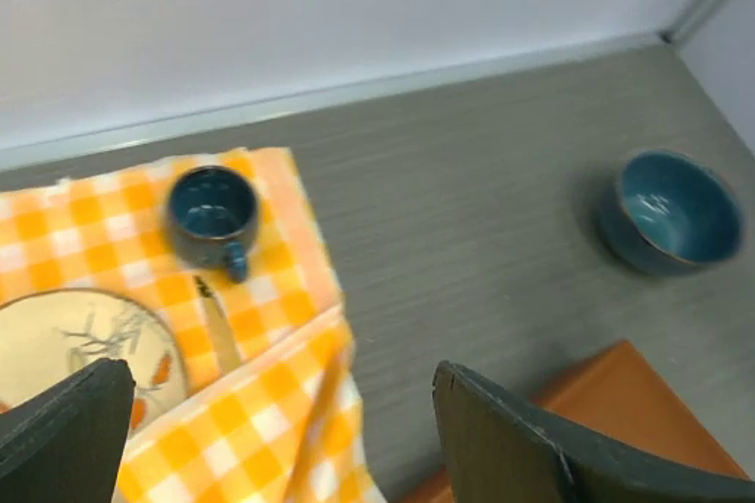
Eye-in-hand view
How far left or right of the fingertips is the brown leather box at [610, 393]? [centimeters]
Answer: Right: 25.6 centimeters.
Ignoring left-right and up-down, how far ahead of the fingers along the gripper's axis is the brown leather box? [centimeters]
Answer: About 15.1 centimeters.
